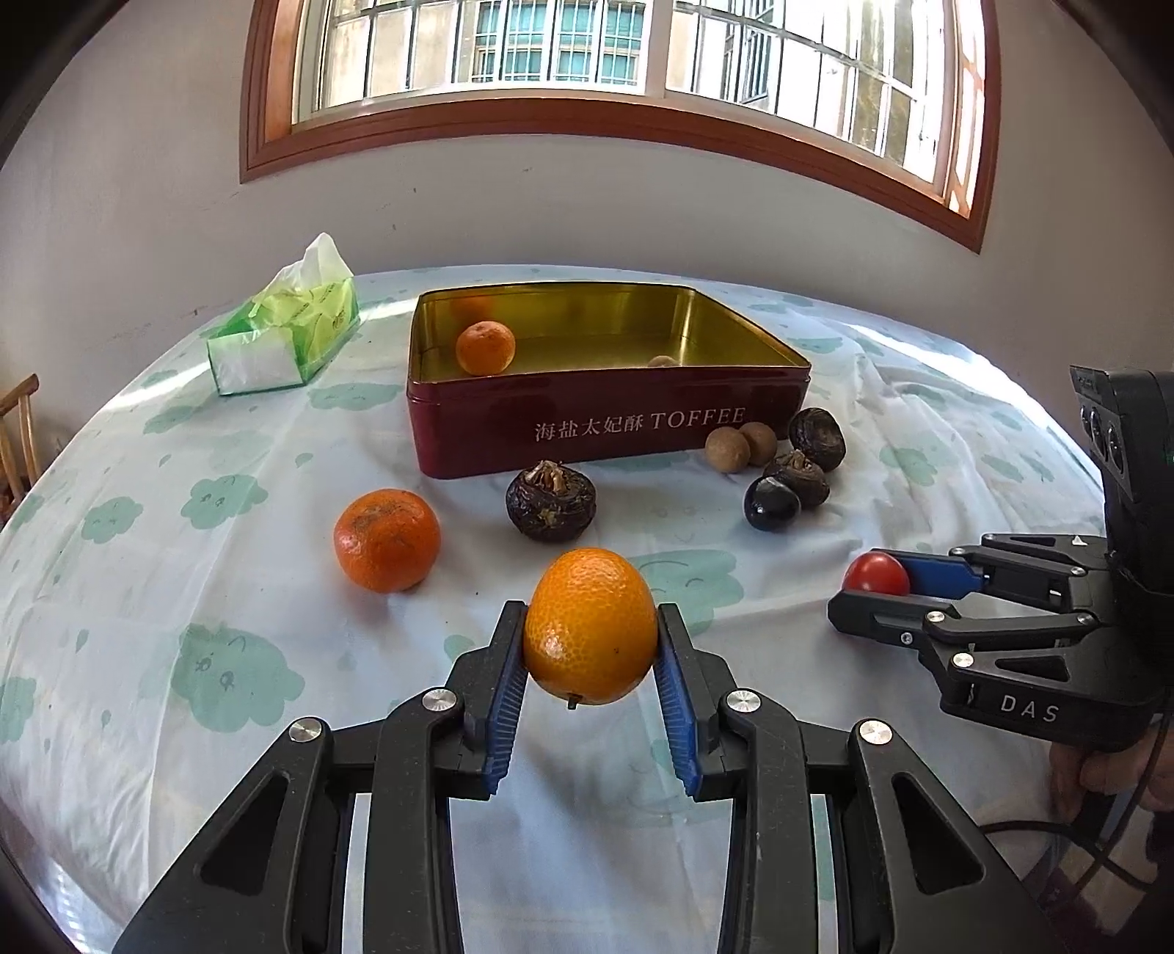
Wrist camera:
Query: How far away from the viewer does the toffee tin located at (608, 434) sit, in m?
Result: 0.230
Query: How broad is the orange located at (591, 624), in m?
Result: 0.032
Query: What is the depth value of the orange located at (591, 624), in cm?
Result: 9.9
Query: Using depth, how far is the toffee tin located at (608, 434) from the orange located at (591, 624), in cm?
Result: 14.6
